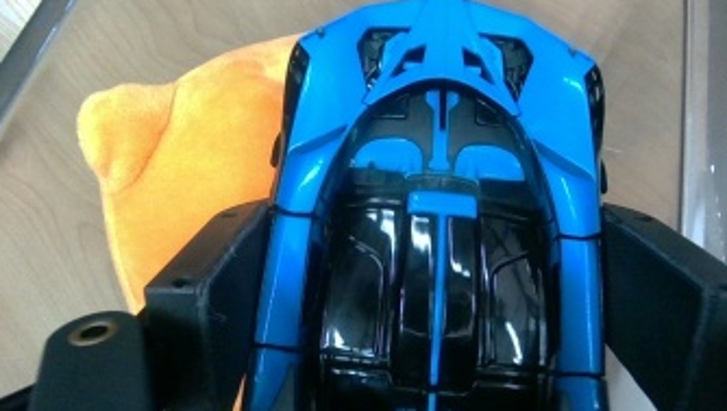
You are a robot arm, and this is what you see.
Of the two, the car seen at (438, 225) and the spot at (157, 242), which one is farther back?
the spot at (157, 242)
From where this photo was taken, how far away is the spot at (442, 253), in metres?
It's roughly 0.079 metres from the lens.
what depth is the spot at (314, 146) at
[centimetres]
Estimated at 8.6 centimetres.
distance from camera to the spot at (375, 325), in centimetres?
Somewhere near 7.8 centimetres.
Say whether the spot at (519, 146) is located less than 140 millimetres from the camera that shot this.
yes
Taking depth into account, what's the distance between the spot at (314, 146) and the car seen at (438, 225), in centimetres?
2.6 centimetres or so.
